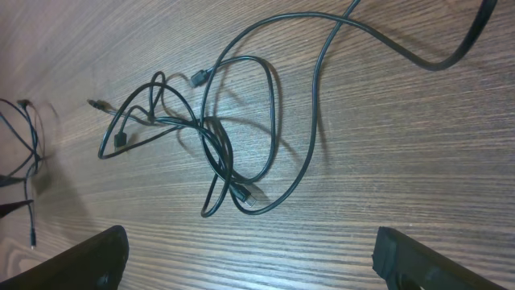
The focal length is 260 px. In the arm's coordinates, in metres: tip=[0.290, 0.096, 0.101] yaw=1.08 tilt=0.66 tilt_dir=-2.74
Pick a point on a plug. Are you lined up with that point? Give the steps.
Plug: pixel (238, 189)
Spot straight below the gripper: (335, 187)
Offset right in the image ≈ -0.084 m
Offset up in the image ≈ -0.010 m
Image right, in the arm's axes = (cos(yaw), sin(yaw)) = (cos(1.08), sin(1.08)) = (0.471, 0.882)
Image up, in the arm's axes = (-sin(yaw), cos(yaw)) = (-0.882, 0.471)
Move = offset right × image right + offset up × image up = -0.084 × (0.471, 0.882) + (-0.010) × (-0.882, 0.471) = (-0.031, -0.079) m
Target = tip + move = (0.290, 0.096) + (-0.031, -0.079) = (0.259, 0.017) m
Distance to move = √((-0.031)² + (-0.079)²) = 0.085 m
Lined up (within 0.02 m)? 0.085 ≥ 0.02, so no
